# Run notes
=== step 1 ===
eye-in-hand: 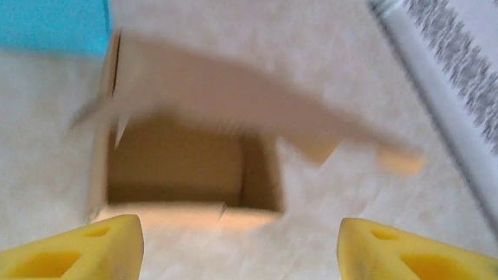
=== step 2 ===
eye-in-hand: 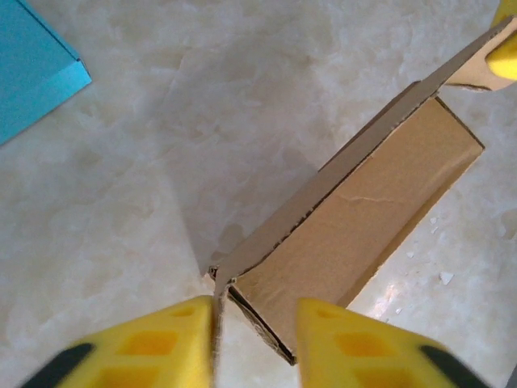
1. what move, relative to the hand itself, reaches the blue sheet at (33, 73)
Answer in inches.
7 inches left; 2 inches up; 8 inches forward
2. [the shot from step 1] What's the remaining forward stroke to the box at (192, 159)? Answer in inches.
8 inches
